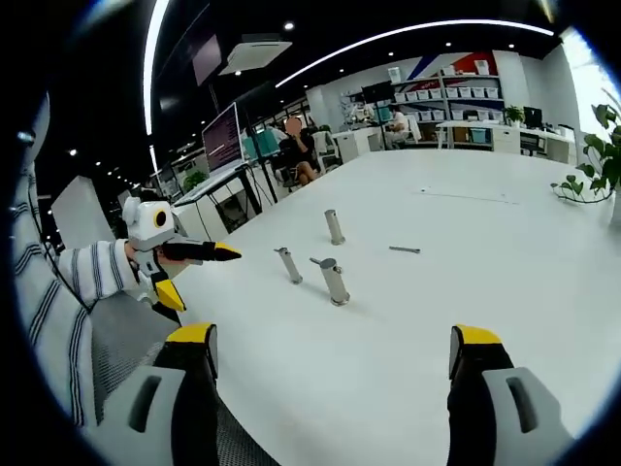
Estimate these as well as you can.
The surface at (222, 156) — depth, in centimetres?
That's 73.4 cm.
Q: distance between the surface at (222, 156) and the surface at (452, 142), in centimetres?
Somewhere around 493.3 cm.
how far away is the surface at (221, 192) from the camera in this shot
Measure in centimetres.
It's roughly 172.9 cm from the lens.
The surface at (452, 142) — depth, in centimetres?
I'd estimate 373.5 cm.
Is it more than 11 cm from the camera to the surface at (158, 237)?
Yes
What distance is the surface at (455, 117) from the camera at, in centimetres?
Somewhere near 352.5 cm.
